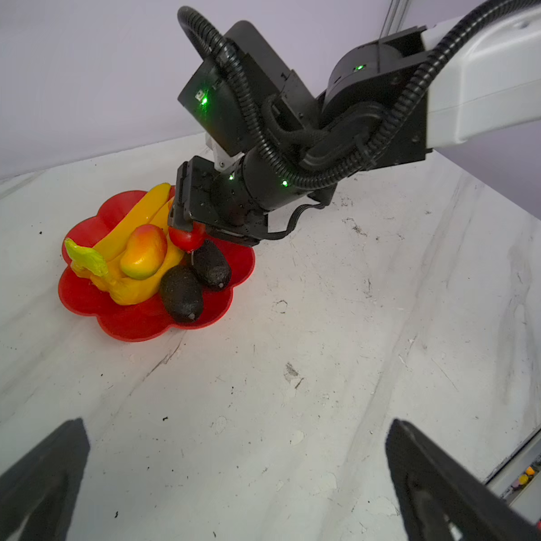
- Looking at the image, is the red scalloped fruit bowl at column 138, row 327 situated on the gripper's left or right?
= left
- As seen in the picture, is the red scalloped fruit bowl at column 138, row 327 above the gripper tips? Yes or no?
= yes
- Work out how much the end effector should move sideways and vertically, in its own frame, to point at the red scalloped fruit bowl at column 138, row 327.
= left by 117 millimeters and down by 134 millimeters
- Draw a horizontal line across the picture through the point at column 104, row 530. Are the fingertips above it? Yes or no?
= yes
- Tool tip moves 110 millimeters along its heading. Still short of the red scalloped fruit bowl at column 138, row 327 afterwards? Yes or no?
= yes
